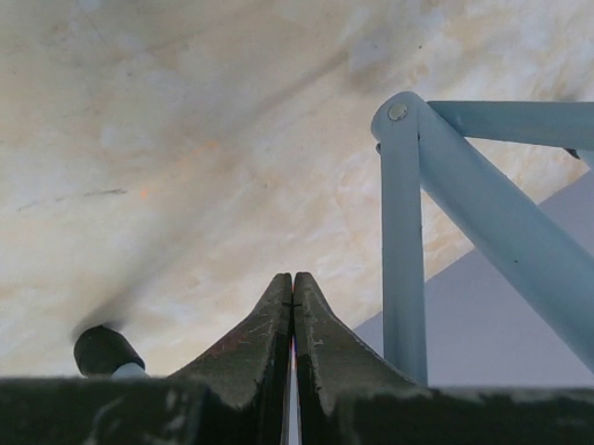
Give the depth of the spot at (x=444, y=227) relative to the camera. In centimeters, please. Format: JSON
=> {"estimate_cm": 28.9}
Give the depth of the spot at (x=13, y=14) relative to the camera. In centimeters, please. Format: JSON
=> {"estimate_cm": 10.7}
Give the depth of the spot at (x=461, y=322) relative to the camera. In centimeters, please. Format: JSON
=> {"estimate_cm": 37.5}
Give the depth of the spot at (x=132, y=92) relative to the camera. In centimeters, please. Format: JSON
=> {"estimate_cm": 13.3}
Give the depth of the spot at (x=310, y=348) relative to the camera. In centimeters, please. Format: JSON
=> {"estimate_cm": 9.0}
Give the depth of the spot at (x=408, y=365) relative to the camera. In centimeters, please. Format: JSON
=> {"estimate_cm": 10.7}
